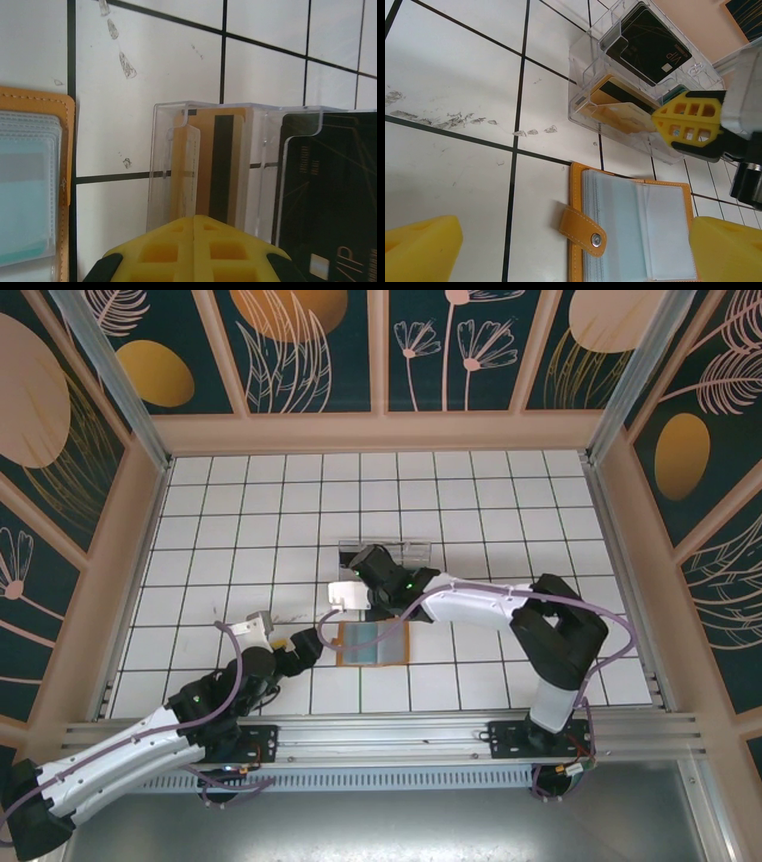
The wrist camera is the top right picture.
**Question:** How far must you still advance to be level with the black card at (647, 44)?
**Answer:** 0.182 m.

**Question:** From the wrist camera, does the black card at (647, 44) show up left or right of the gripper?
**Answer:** Right.

